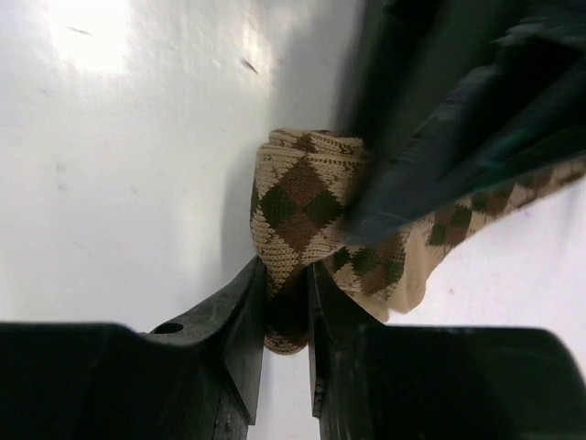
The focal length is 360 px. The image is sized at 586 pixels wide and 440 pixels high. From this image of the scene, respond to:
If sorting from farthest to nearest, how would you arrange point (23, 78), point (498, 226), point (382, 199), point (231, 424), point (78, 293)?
point (498, 226)
point (78, 293)
point (23, 78)
point (382, 199)
point (231, 424)

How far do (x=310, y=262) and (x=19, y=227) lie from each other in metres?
0.12

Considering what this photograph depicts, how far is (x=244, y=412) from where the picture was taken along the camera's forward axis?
92 mm

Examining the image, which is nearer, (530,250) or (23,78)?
(23,78)

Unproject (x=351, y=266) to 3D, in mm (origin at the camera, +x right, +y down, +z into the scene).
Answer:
(24, 23, 173)

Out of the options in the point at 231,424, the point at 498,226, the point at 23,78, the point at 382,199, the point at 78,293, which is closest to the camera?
the point at 231,424

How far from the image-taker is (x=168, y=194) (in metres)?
0.16

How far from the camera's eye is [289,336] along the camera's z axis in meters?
0.14

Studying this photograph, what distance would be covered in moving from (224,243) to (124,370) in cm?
13.3

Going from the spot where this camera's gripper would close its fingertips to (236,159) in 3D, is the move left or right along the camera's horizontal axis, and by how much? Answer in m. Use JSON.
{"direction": "left", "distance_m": 0.024}

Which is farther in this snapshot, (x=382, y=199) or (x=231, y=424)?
(x=382, y=199)

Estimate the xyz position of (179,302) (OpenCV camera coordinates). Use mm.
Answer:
(-57, 40, 170)

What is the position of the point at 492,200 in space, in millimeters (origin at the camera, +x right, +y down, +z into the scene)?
(104, -10, 195)

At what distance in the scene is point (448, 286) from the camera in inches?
8.42

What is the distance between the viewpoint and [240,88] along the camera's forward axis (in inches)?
6.20

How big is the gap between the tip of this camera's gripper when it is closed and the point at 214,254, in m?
0.04

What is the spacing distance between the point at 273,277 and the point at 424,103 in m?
0.08

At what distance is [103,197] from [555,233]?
0.26 meters

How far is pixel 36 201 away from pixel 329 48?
0.14m

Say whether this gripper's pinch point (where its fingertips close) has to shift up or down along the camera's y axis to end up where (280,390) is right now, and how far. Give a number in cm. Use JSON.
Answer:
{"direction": "down", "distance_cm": 7.6}

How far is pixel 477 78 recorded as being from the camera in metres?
0.07

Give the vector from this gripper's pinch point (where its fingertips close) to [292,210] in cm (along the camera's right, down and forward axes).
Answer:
(0.3, -2.1, -2.7)

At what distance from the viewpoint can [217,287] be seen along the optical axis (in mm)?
174

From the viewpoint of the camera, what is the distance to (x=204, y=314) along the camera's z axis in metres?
0.09

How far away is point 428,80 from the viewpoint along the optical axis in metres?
0.09

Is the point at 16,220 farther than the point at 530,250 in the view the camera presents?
No

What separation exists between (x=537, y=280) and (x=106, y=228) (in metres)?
0.26
